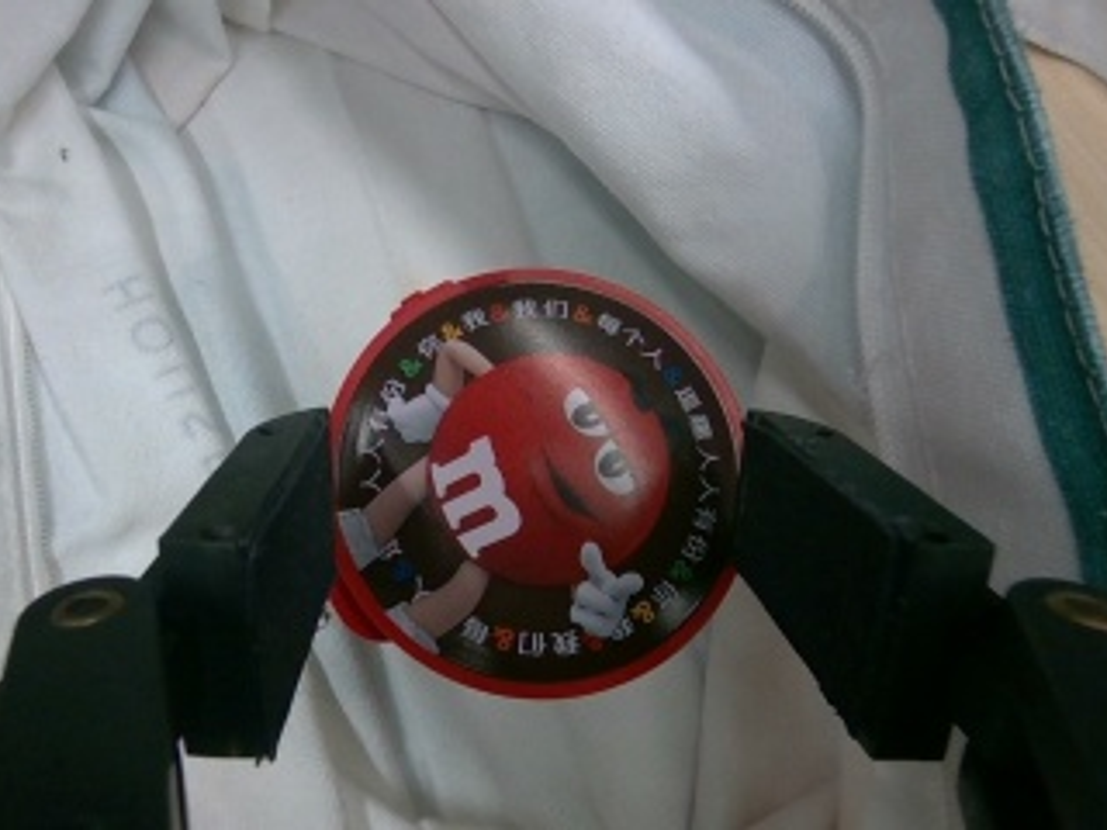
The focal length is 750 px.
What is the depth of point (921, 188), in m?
0.111
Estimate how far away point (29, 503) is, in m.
0.165
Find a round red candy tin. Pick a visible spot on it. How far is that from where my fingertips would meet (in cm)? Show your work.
Where the fingertips would meet: pixel (532, 458), depth ~ 11.2 cm
Round red candy tin: pixel (537, 409), depth ~ 11.1 cm
Forward = object depth - fingertip depth = 11.1 - 11.2 = -0.1 cm
Right of the fingertips ~ 0.1 cm
Down from the fingertips ~ -0.7 cm
Distance = sqrt(forward**2 + right**2 + down**2) = sqrt((-0.1)**2 + 0.1**2 + (-0.7)**2) = 0.7 cm
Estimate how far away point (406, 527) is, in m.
0.108
